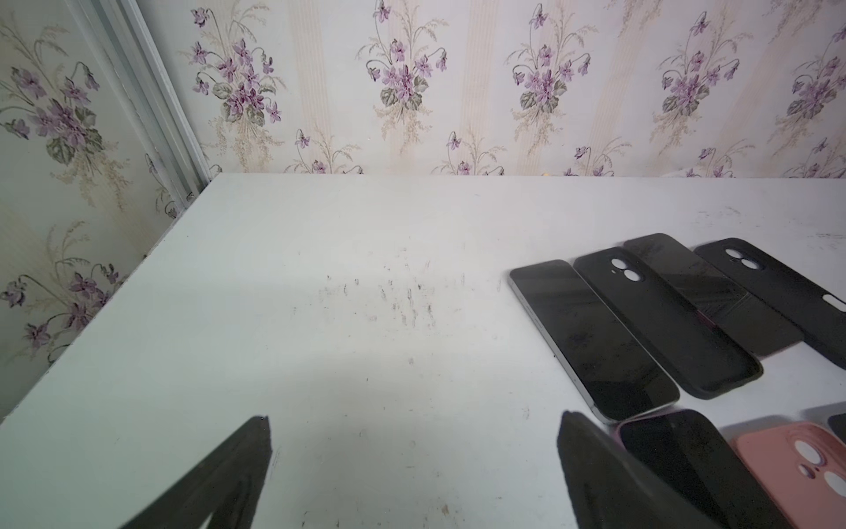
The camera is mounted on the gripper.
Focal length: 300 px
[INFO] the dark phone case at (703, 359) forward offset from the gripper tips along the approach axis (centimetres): 12.2
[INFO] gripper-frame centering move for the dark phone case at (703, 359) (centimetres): right: 23.6; down: 9.0
